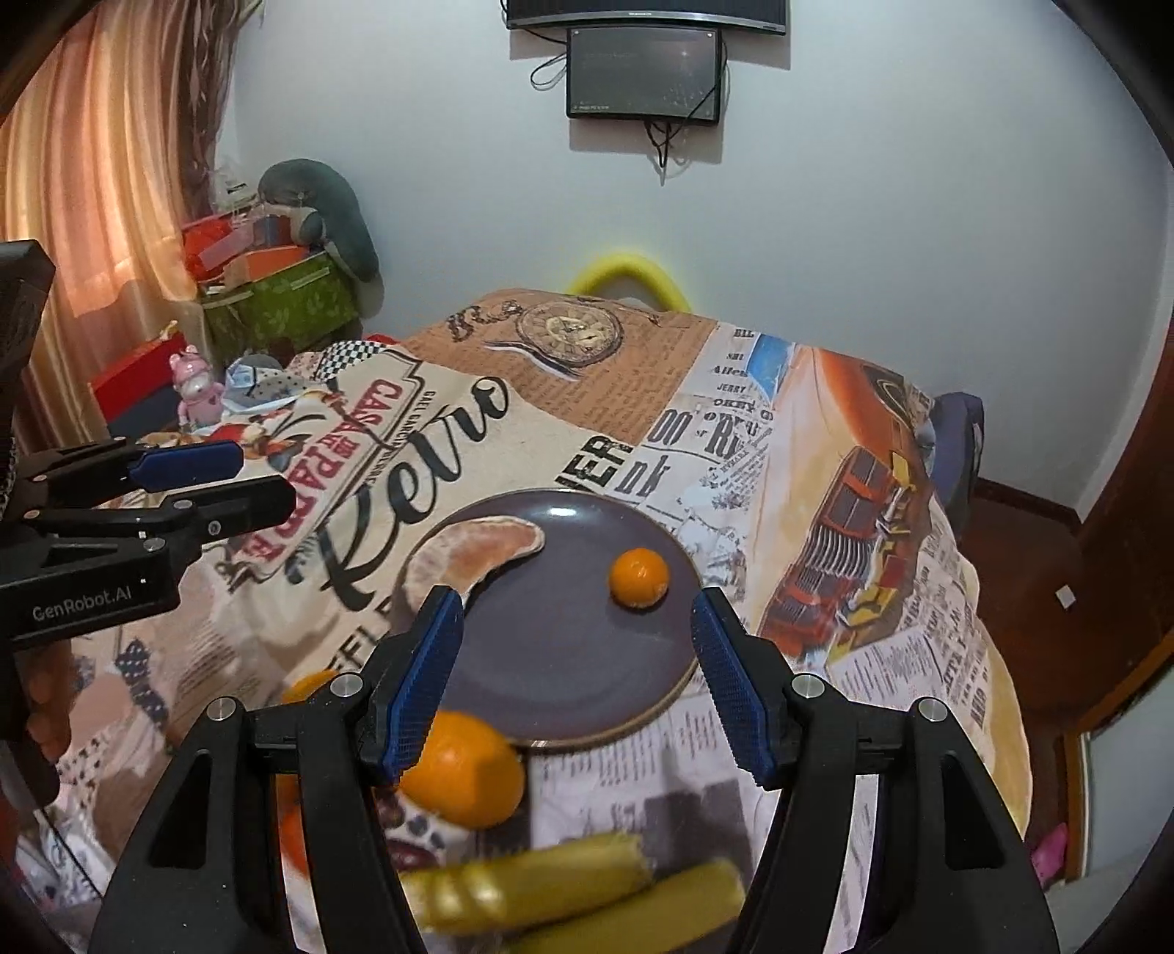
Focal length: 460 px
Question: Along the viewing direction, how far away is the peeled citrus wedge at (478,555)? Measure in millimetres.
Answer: About 285 millimetres.

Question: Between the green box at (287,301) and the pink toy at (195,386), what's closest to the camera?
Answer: That would be the pink toy.

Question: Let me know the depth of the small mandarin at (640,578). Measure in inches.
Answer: About 10.5 inches from the camera.

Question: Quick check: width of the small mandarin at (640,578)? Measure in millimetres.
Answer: About 38 millimetres across.

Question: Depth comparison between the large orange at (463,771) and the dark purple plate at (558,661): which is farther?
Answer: The dark purple plate is farther.

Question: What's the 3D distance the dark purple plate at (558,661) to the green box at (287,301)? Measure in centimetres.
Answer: Roughly 144.2 centimetres in a straight line.

